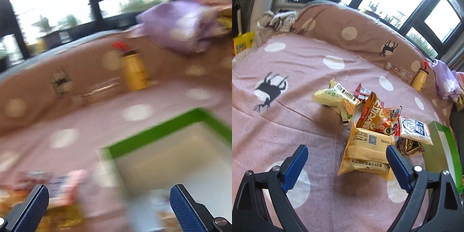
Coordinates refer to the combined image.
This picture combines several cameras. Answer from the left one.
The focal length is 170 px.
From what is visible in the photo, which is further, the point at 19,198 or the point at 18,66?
the point at 18,66

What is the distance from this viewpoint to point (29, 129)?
1.710 feet

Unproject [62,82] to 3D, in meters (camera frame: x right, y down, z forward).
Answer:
(-0.180, -0.118, 0.571)

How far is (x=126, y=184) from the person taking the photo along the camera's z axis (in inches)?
10.79

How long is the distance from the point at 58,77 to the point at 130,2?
3.237 feet

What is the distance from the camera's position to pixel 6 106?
0.55 meters

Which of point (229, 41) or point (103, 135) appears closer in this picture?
point (103, 135)

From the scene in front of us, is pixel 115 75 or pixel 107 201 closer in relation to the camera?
pixel 107 201

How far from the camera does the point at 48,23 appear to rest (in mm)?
1062

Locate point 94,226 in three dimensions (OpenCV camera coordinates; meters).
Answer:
(-0.032, 0.164, 0.219)

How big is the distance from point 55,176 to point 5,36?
1.11 meters

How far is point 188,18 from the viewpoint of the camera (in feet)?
1.72

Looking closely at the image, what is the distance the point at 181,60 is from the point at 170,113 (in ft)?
0.95

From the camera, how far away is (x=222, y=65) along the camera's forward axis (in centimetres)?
60.4

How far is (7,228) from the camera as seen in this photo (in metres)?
0.06

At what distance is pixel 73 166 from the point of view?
339 mm

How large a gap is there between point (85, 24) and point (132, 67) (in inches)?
32.31
